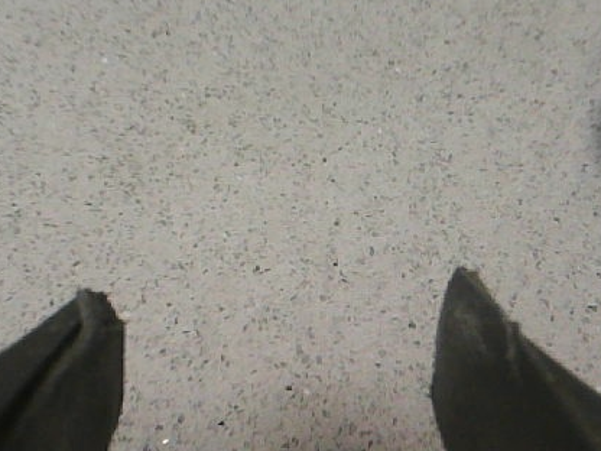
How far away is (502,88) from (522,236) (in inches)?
3.15

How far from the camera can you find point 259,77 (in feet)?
1.155

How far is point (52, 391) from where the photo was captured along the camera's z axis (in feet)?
0.284

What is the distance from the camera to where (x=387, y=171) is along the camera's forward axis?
0.323 meters

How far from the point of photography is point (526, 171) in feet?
1.053

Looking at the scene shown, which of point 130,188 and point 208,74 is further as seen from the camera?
point 208,74

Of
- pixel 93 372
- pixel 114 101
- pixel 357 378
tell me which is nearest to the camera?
pixel 93 372

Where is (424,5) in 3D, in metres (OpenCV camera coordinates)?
(0.065, -0.117, 0.371)

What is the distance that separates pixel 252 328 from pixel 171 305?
3.6 centimetres

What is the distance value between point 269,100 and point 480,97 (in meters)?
0.102

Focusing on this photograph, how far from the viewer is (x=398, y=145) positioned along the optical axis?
330mm

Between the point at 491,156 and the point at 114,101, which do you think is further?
the point at 114,101

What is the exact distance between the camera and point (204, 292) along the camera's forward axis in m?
0.298

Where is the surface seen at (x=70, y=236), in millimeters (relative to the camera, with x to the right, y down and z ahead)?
(-102, 5, 313)

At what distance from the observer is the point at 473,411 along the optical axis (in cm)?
10.6

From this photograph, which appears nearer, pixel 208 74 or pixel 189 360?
pixel 189 360

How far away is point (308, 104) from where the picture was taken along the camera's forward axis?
34.3 cm

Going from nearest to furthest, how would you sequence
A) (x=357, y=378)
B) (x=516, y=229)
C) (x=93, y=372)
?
(x=93, y=372)
(x=357, y=378)
(x=516, y=229)

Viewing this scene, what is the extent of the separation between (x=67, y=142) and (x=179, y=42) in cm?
7.9

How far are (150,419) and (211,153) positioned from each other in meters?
0.122

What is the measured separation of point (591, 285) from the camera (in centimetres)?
29.5

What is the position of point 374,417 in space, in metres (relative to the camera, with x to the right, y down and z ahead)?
(0.028, 0.072, 0.273)

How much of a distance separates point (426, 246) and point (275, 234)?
6.6cm
